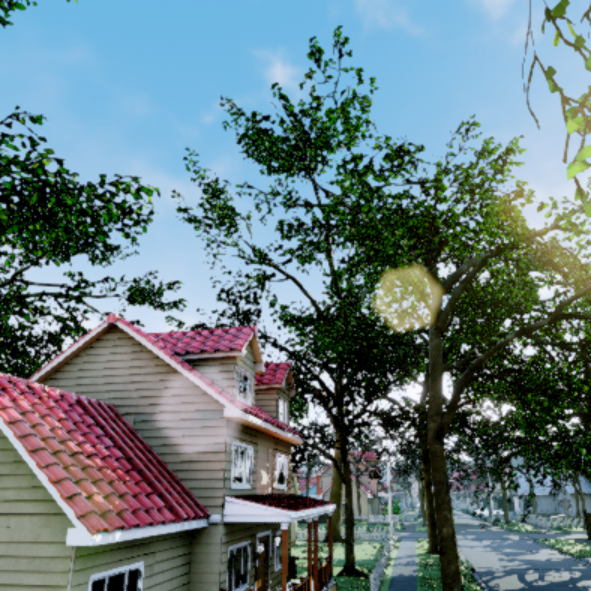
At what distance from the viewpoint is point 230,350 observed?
15.3 metres

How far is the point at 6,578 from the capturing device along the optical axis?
28.7 feet

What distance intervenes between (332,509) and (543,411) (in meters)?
9.92

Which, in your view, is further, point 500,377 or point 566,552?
point 566,552

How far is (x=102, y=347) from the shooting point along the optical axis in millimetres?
16106

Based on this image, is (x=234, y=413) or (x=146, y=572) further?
(x=234, y=413)

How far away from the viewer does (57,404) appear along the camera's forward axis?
483 inches

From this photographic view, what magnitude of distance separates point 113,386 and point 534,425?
17.8 meters

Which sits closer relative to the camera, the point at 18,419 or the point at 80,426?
the point at 18,419

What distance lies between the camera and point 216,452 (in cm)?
1384

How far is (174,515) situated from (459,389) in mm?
11815

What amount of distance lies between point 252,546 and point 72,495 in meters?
8.18

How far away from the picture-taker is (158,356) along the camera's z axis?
15.5 m

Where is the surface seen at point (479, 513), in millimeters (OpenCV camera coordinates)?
(29142, 34780, 71203)

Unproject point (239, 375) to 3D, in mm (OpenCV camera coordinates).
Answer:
(-1818, 2726, 15666)

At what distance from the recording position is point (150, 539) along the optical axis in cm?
1107

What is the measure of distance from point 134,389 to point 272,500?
18.5ft

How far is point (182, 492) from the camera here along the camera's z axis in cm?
1292

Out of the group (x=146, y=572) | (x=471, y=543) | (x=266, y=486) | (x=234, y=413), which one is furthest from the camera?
(x=471, y=543)

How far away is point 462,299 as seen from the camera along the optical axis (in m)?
23.4

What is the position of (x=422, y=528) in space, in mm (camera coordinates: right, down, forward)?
(14049, 25960, 49872)

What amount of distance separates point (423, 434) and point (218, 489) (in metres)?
23.6

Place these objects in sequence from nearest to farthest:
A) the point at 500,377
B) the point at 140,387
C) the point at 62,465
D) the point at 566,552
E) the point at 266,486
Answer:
1. the point at 62,465
2. the point at 140,387
3. the point at 266,486
4. the point at 500,377
5. the point at 566,552
